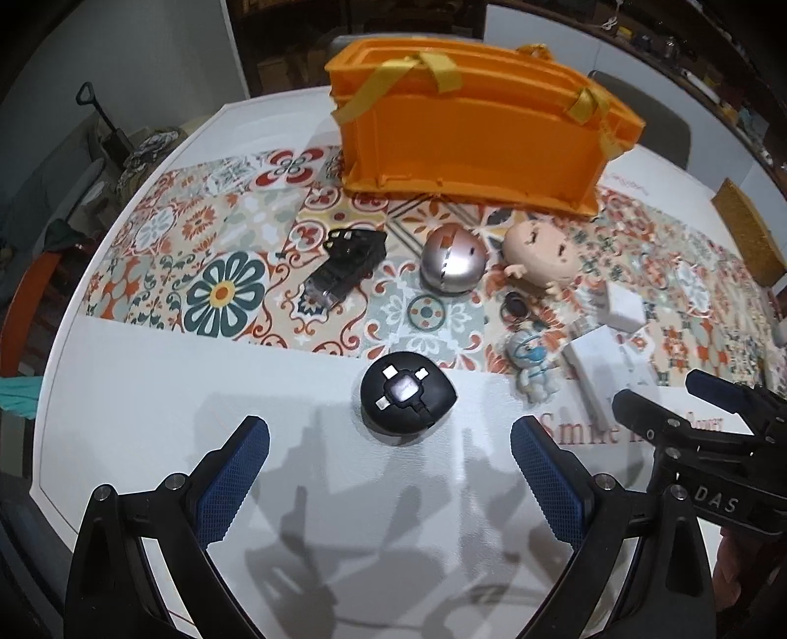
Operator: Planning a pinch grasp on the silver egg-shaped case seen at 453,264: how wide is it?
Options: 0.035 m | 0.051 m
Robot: 0.051 m
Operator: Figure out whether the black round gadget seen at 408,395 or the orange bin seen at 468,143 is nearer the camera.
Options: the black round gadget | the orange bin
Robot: the black round gadget
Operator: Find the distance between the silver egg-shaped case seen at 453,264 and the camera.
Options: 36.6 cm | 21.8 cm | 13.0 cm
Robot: 21.8 cm
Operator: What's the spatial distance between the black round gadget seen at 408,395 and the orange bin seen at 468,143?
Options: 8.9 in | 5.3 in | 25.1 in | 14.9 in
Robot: 8.9 in
